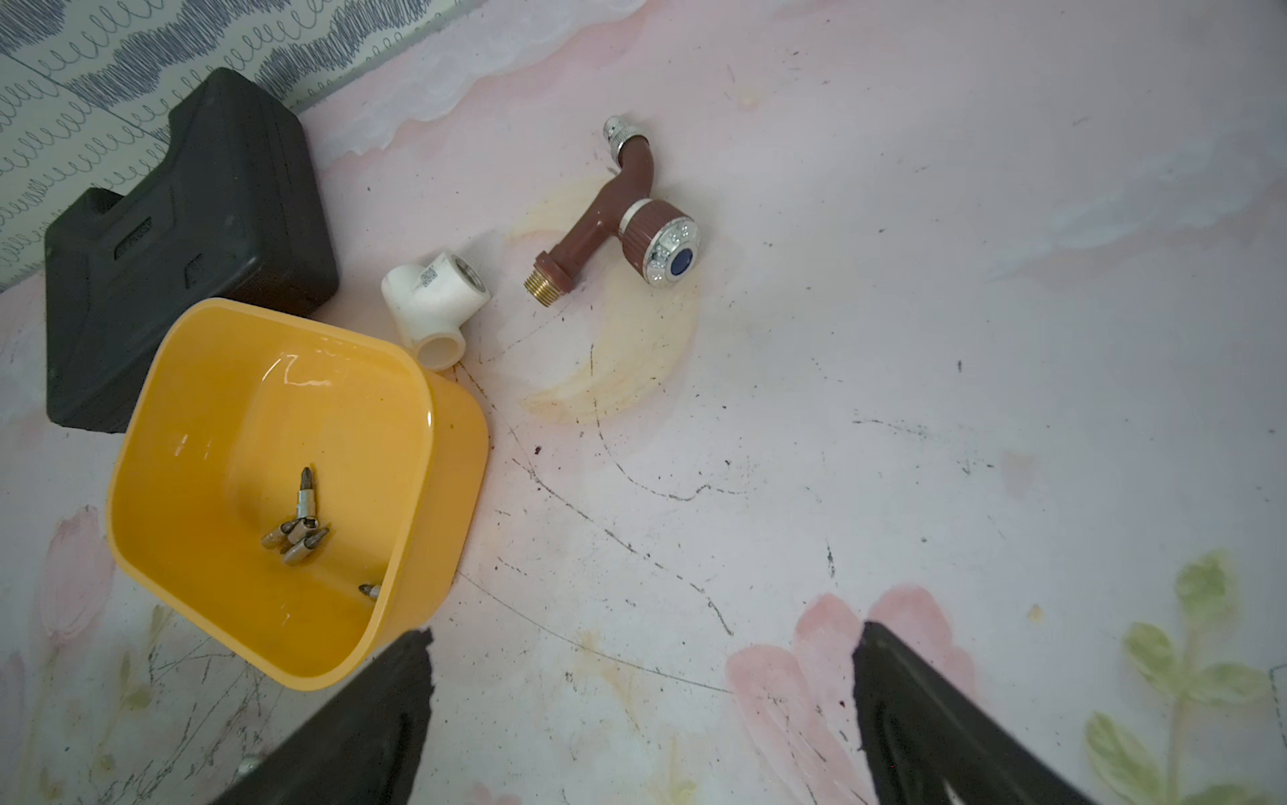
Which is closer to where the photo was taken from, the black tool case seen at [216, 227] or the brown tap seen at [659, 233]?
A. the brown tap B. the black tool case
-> A
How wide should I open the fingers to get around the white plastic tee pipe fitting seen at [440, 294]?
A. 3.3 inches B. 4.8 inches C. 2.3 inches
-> C
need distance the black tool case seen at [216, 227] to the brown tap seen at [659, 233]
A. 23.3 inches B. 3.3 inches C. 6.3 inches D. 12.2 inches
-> D
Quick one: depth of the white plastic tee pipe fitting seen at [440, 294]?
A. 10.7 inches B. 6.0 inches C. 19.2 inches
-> A
